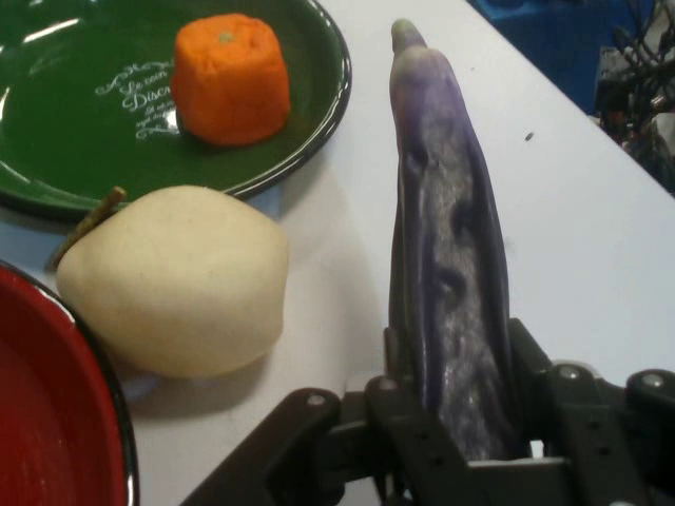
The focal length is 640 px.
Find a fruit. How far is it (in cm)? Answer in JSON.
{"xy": [174, 278], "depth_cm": 22.8}
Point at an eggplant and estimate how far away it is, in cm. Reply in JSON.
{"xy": [448, 265], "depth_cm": 17.5}
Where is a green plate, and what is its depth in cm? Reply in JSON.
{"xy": [315, 117], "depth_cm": 34.1}
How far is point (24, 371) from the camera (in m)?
0.250
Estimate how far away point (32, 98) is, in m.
0.358
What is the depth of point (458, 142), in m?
0.191
